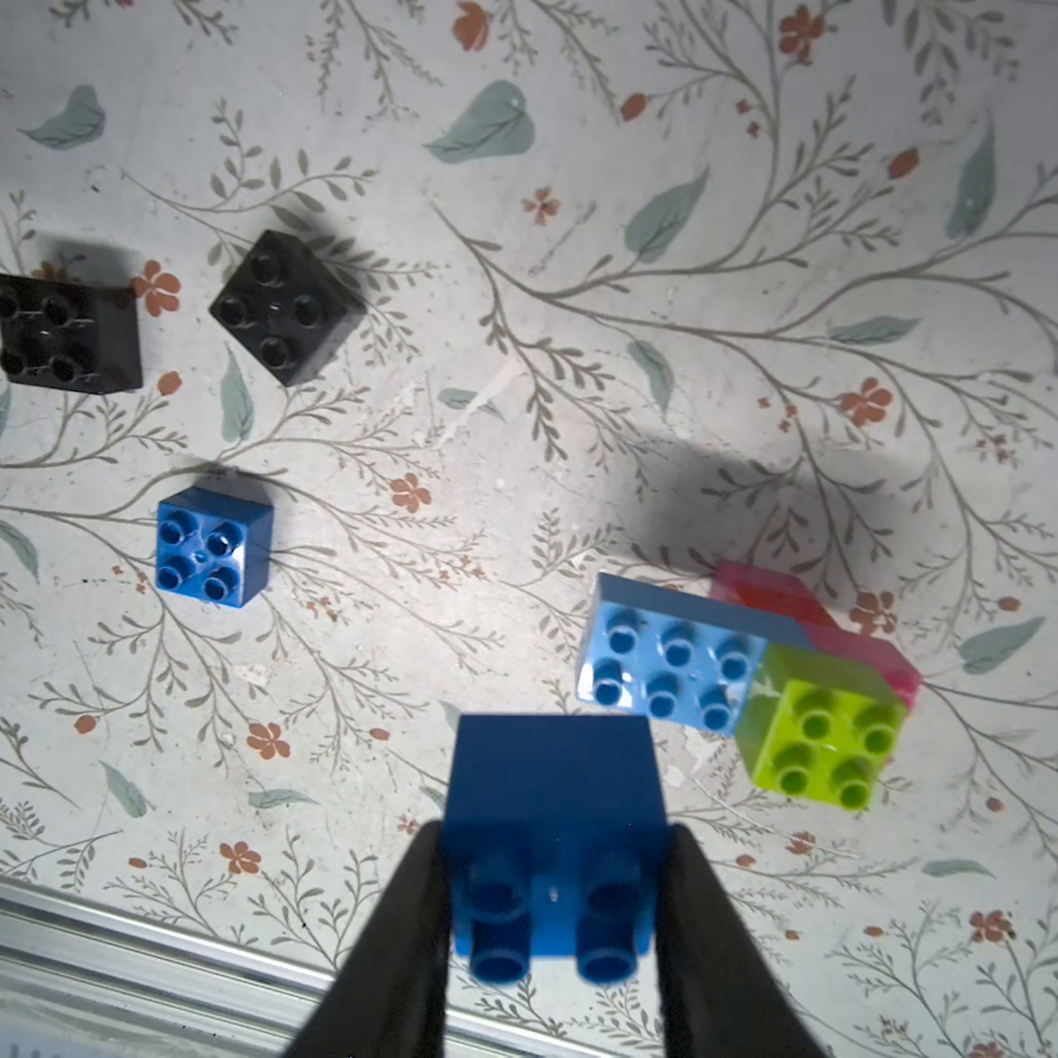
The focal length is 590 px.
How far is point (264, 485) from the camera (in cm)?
21.9
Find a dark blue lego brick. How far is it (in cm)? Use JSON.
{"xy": [555, 831], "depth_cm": 8.1}
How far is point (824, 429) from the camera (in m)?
0.207
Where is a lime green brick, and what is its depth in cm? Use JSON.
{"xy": [825, 714], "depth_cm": 14.8}
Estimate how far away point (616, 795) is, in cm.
8.5
